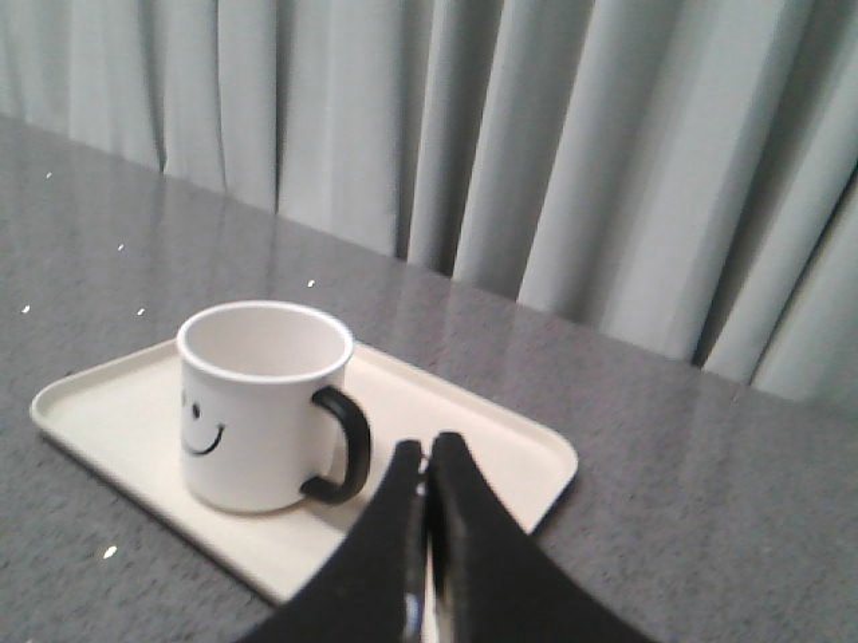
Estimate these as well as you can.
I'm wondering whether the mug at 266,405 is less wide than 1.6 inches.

no

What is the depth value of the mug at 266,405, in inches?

Roughly 12.8 inches.

